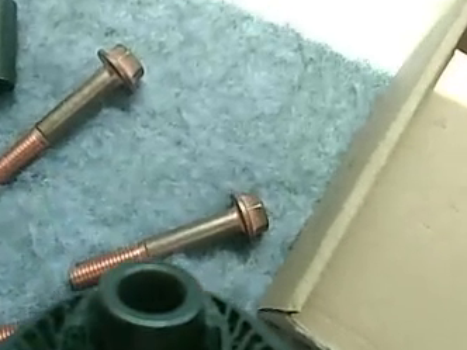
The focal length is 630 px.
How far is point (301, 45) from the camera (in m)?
0.257
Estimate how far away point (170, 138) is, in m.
0.247
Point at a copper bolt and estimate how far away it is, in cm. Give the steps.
Position in the image: (121, 69)
Opposite edges: (3, 183), (133, 53)
Apparent size = √((133 - 3)² + (183 - 53)²) = 184 px
Physical size ≈ 6.9 cm
Depth = focal length × physical size / apparent size = 630 × 6.9 / 184 = 23.6 cm
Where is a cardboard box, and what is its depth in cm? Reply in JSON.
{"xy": [443, 270], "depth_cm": 24.0}
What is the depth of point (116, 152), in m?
0.245
